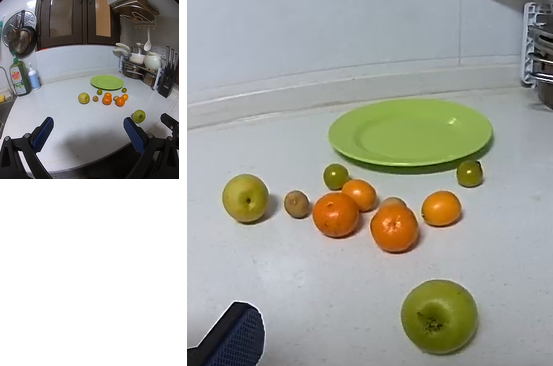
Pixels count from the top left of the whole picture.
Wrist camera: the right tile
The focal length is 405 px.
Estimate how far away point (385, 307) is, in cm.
29.8
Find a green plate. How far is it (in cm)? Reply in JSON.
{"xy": [410, 134], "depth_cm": 56.6}
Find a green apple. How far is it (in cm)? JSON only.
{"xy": [438, 316], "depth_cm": 24.4}
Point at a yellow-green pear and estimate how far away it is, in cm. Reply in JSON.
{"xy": [245, 197], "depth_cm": 37.1}
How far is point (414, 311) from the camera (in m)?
0.25
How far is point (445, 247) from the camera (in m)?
0.36
